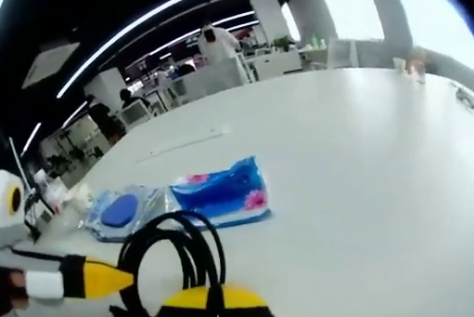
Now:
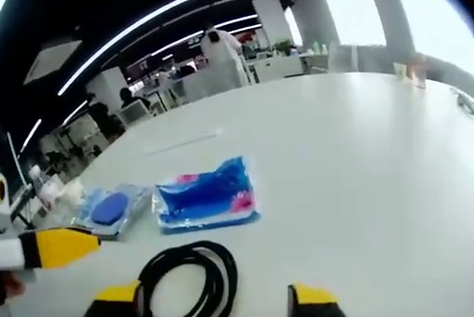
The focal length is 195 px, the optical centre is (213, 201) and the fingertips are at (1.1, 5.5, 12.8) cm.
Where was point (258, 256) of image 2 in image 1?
[273, 252]
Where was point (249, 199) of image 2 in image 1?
[262, 197]
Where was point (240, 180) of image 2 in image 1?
[253, 179]
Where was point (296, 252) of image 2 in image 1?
[309, 248]
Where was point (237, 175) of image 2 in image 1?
[250, 174]
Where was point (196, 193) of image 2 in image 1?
[209, 193]
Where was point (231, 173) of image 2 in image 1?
[244, 172]
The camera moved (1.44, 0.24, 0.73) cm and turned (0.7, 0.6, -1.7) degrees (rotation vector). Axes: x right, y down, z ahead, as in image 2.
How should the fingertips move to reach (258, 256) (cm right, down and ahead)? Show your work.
In image 1: (273, 252)
Lens distortion: too large to triangulate
Depth by eye ≈ 17.5 cm
Right of the camera ≈ 4.2 cm
Down from the camera ≈ 5.2 cm
From the fingertips = (right, down, depth) - fingertips = (4.2, 5.2, 17.5) - (1.1, 5.5, 12.8) = (3.1, -0.3, 4.7) cm
Between the fingers? no
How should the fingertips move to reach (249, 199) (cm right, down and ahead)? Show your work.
In image 1: (262, 197)
Lens distortion: small
Without the rotation = (262, 197) rotated by (-0.7, -0.6, 1.7) degrees = (260, 201)
Parallax in x = 260 - 249 = 11 px
Pixels from centre = 260 - 213 = 47 px
Depth = (focal length * move right - pixels from centre * move ahead) / parallax = (195 * 1.44 - 47 * 0.73) / 11 = (280.8 - 34.31) / 11 = 246.49 / 11 = 22.4 cm
Right of the camera = (x - centre x) * depth / focal length = (249 - 213) * 22.4 / 195 = 4.1 cm
Down from the camera = (y - centre y) * depth / focal length = (199 - 201) * 22.4 / 195 = -0.2 cm
From the fingertips = (right, down, depth) - fingertips = (4.1, -0.2, 22.4) - (1.1, 5.5, 12.8) = (3.0, -5.7, 9.6) cm
Between the fingers? no
